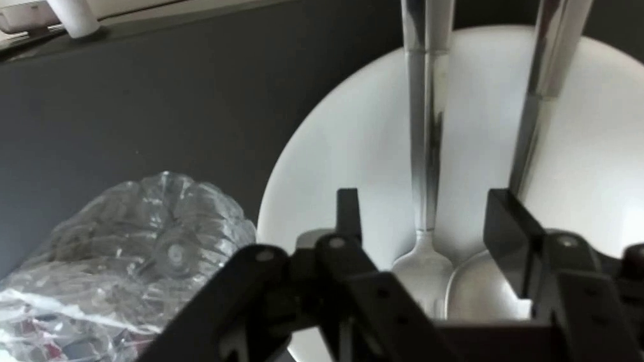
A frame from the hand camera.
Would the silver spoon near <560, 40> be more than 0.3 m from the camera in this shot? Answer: No.
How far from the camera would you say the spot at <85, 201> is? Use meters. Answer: 0.201 m.
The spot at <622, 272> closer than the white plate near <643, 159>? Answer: Yes.
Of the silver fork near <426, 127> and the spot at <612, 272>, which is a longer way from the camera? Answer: The silver fork near <426, 127>.
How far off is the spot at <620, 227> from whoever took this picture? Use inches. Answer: 6.8 in.
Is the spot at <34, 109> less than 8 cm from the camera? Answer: No.
